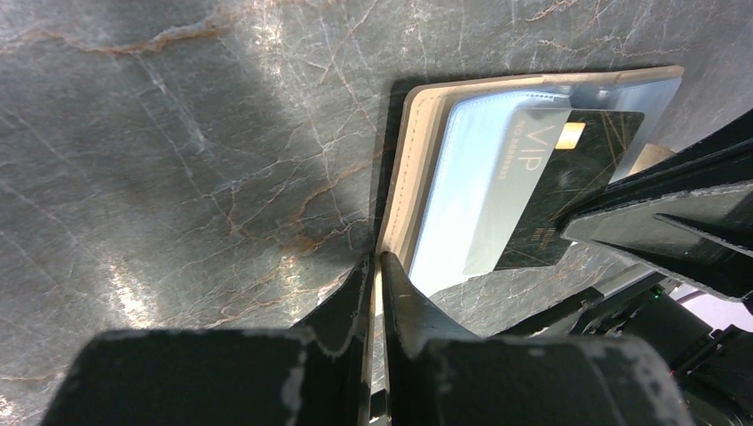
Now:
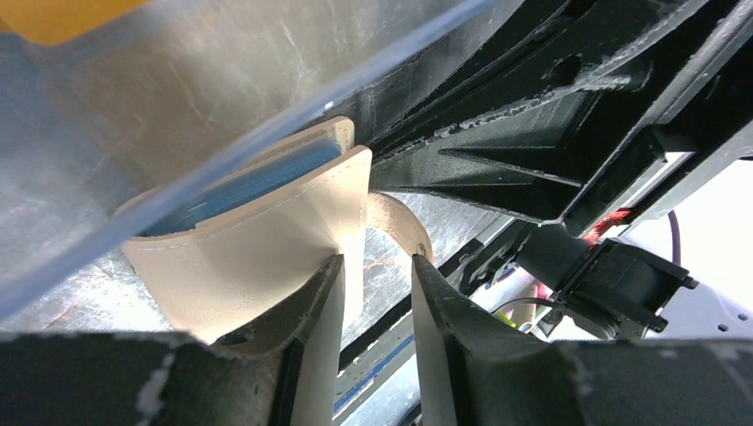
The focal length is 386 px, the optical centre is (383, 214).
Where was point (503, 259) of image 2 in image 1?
[615, 321]
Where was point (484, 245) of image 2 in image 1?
[604, 297]
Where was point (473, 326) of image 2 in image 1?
on the gripper
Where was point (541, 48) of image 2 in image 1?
moved
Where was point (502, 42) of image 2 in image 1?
moved
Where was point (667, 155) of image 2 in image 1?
out of view
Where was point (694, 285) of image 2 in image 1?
out of view
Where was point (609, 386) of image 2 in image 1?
on the gripper
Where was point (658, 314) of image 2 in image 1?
out of view
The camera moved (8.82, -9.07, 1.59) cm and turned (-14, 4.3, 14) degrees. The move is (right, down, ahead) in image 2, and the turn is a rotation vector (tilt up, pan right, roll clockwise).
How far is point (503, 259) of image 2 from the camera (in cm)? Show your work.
Match in image 1: (615, 321)
Lens distortion: small
Corrected for the turn = (615, 321) rotated by (14, -4.3, -14) degrees = (580, 171)
Disparity in y = 171 − 259 = -88 px
Pixels from centre = 171 − 214 = -43 px
Depth = (focal length × move down − pixels from centre × move ahead) ÷ disparity = (386 × (-9.07) − (-43) × 1.59) ÷ (-88) = (-3501.02 − (-68.37)) ÷ (-88) = -3432.65 ÷ (-88) = 39.0 cm
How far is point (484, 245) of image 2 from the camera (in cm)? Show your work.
Match in image 1: (604, 297)
Lens distortion: small
Corrected for the turn = (604, 297) rotated by (14, -4.3, -14) degrees = (568, 151)
Disparity in y = 151 − 245 = -94 px
Pixels from centre = 151 − 214 = -63 px
Depth = (focal length × move down − pixels from centre × move ahead) ÷ disparity = (386 × (-9.07) − (-63) × 1.59) ÷ (-94) = (-3501.02 − (-100.17)) ÷ (-94) = -3400.85 ÷ (-94) = 36.2 cm
